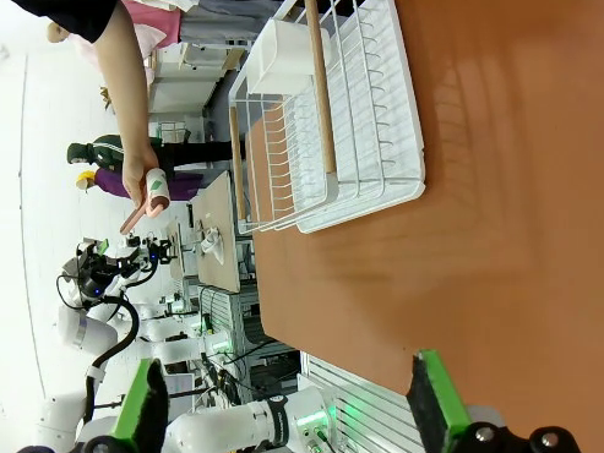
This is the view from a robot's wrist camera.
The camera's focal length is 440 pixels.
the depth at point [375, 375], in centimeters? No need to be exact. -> 74cm.
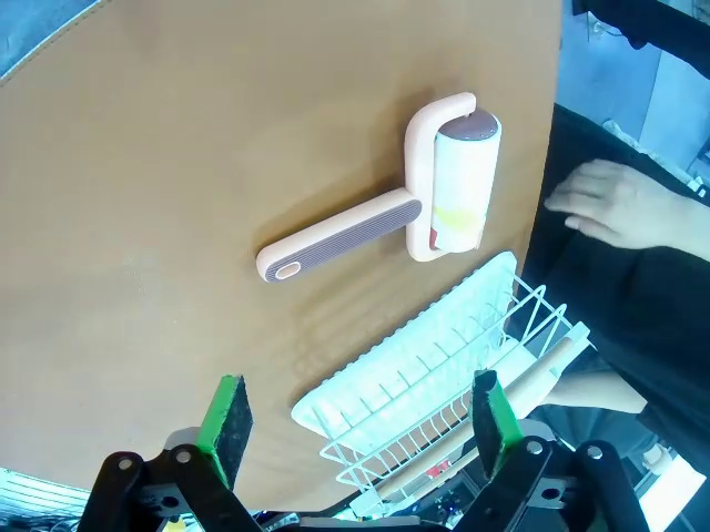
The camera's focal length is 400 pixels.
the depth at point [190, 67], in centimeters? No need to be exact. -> 15cm.
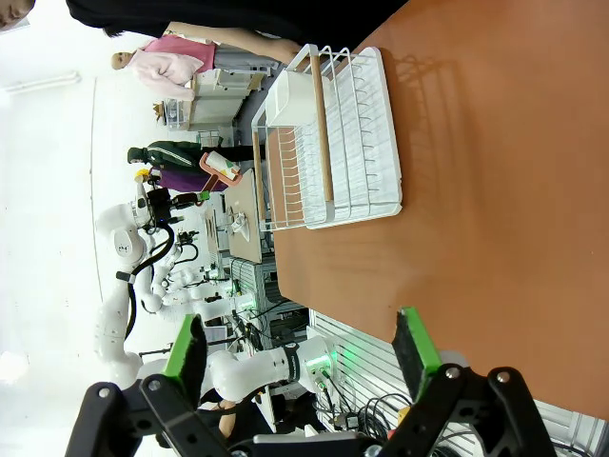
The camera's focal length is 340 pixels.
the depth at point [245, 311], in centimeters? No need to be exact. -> 222cm.
